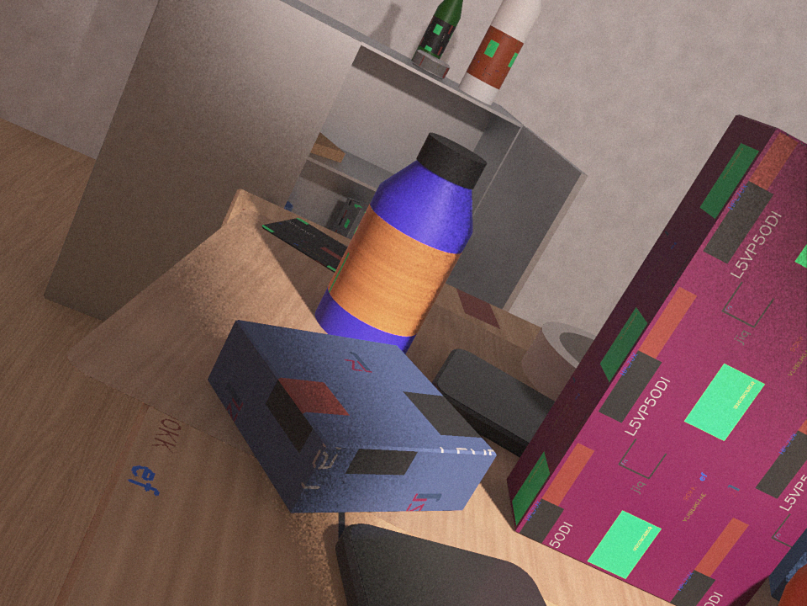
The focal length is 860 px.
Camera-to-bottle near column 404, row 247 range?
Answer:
roughly 15.2 inches
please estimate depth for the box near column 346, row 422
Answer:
roughly 10.8 inches
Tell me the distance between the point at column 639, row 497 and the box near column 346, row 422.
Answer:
roughly 4.6 inches
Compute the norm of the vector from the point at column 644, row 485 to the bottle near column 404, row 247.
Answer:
roughly 5.7 inches
